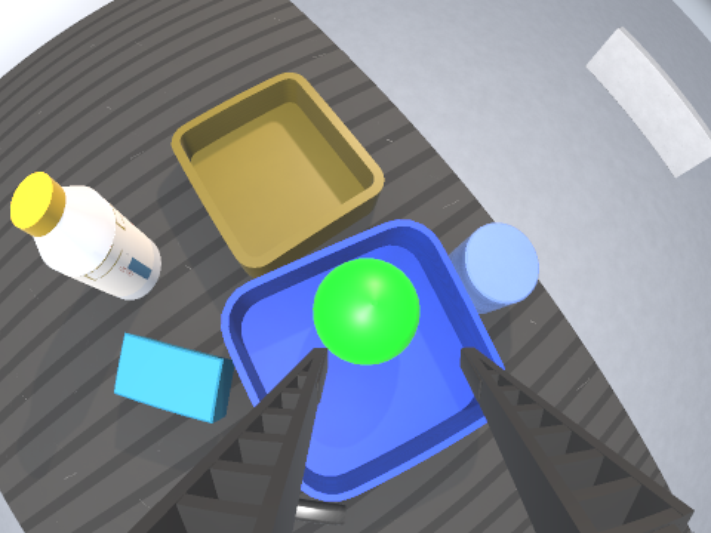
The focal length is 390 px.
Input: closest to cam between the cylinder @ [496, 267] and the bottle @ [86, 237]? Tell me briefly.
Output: That would be the bottle.
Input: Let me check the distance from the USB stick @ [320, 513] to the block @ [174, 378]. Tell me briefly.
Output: About 13.3 cm, straight-line.
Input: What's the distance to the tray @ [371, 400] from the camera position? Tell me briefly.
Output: Roughly 25.7 cm from the viewpoint.
